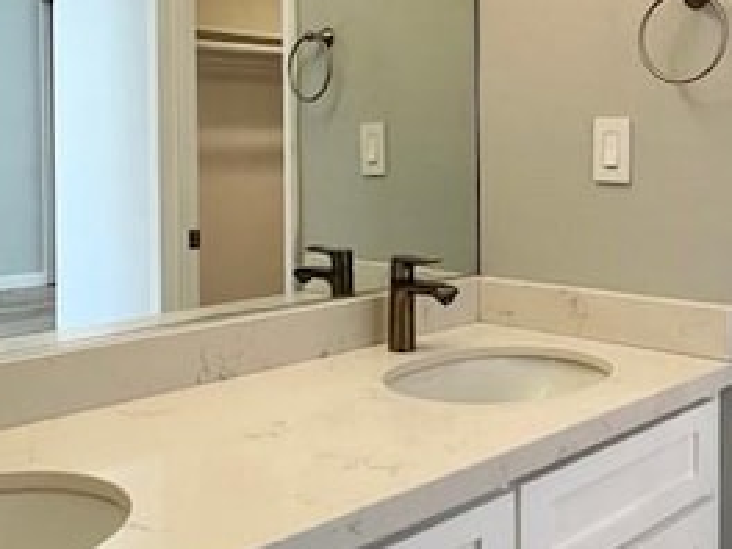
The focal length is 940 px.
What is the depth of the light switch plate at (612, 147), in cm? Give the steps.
Opposite edges: (612, 116), (611, 187)
Physical span ~ 12.9 cm
Span in pixels = sqrt((612 - 611)**2 + (187 - 116)**2) = 71 px
Distance from the camera = focal length * physical span / span in pixels = 940 * 12.9 / 71 = 170.8 cm
